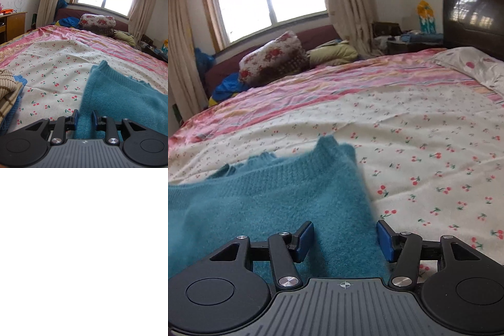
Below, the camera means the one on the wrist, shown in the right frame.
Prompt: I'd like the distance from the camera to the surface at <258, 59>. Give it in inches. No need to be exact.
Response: 52 in.

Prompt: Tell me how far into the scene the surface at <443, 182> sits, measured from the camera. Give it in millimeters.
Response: 218 mm.

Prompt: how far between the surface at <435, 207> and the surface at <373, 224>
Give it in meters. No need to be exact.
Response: 0.11 m.

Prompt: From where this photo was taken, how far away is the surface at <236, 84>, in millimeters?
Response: 1548 mm.

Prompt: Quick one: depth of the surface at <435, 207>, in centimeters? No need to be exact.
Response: 19 cm.

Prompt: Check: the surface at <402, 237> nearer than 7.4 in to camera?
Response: Yes.

